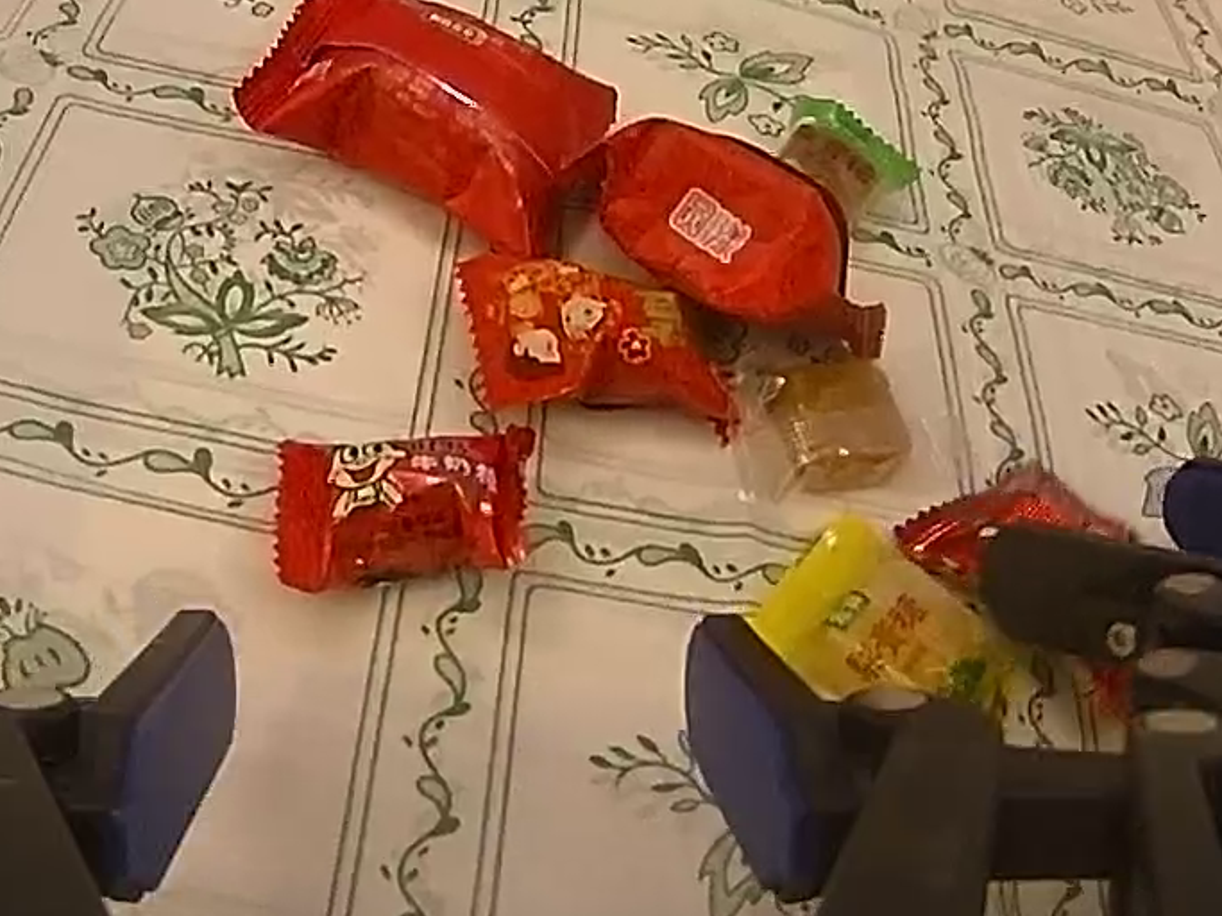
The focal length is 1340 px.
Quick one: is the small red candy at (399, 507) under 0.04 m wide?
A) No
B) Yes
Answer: B
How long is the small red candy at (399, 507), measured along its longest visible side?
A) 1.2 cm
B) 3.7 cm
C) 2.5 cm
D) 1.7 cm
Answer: B
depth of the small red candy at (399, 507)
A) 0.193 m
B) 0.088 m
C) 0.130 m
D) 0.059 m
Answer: A
